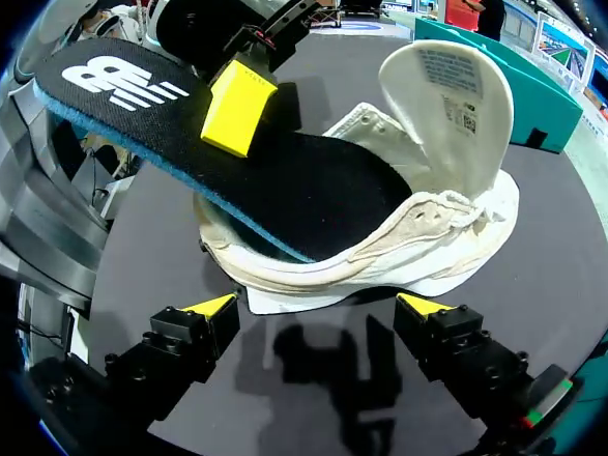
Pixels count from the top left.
camera-to-point at (174,267) distance (inches) = 8.6
the point at (277,222) camera range (inches) = 3.5
the point at (165,286) vs the point at (395,165) depth delta (inches) = 2.5
the point at (395,165) / the point at (277,222) distance (inches) = 4.1
depth of the point at (291,81) (inches) = 15.6
the point at (155,312) z-depth (inches) = 7.7
